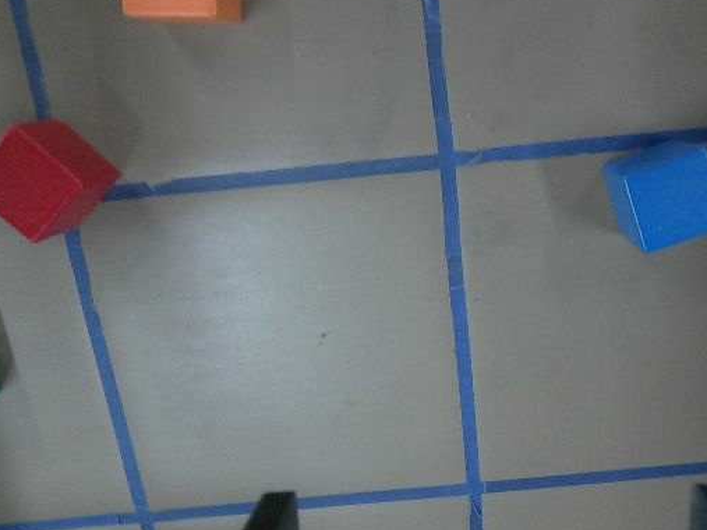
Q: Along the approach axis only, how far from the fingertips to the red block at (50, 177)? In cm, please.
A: 21.2
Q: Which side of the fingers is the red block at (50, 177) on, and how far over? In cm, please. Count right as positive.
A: -23.2
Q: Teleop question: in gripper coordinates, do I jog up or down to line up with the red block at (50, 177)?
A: up
